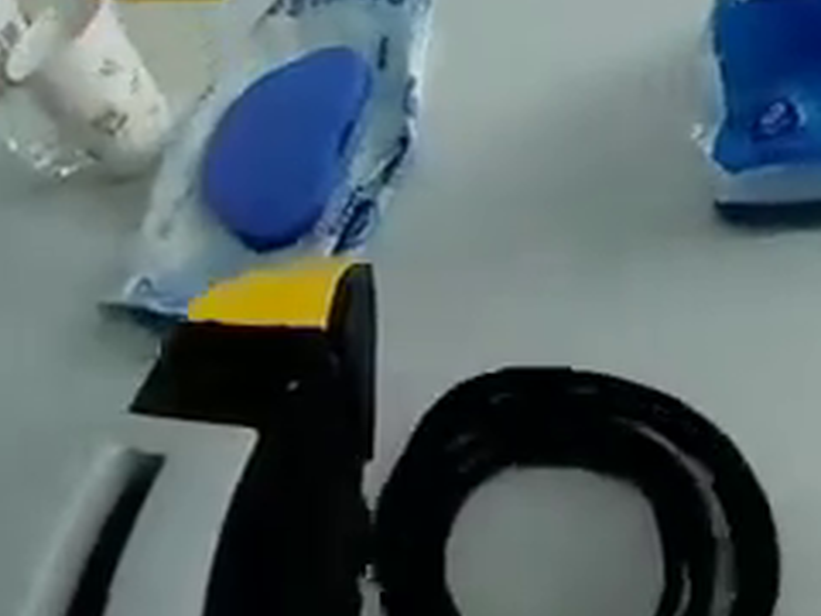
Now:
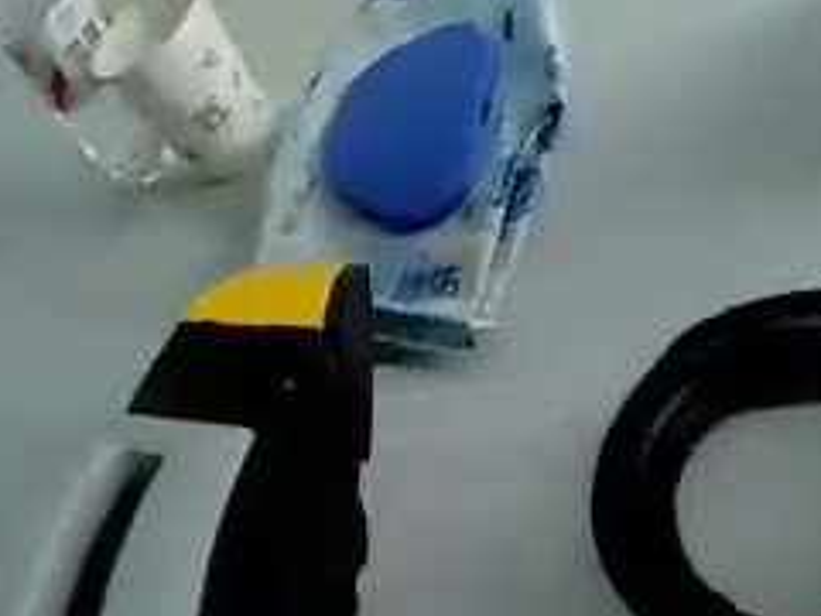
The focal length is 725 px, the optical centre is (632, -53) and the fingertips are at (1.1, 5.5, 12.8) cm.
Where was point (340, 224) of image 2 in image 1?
[209, 234]
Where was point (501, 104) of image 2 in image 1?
[361, 132]
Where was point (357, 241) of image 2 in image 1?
[223, 252]
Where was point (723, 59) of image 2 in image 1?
[576, 105]
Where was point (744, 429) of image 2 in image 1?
[515, 484]
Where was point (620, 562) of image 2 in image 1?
[396, 602]
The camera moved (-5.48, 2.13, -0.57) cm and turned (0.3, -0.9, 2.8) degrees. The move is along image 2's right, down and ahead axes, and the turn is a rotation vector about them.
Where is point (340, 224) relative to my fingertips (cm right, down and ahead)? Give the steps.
Same point in image 1: (209, 234)
Lens distortion: too large to triangulate
Estimated depth ≈ 26.9 cm
Right of the camera ≈ -12.2 cm
Down from the camera ≈ 11.6 cm
Offset = (right, down, depth) - fingertips = (-12.2, 11.6, 26.9) - (1.1, 5.5, 12.8) = (-13.3, 6.1, 14.1) cm
Between the fingers? no
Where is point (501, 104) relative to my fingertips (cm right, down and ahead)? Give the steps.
Same point in image 1: (361, 132)
Lens distortion: too large to triangulate
Estimated depth ≈ 30.2 cm
Right of the camera ≈ -5.6 cm
Down from the camera ≈ 6.7 cm
Offset = (right, down, depth) - fingertips = (-5.6, 6.7, 30.2) - (1.1, 5.5, 12.8) = (-6.7, 1.2, 17.4) cm
Between the fingers? no
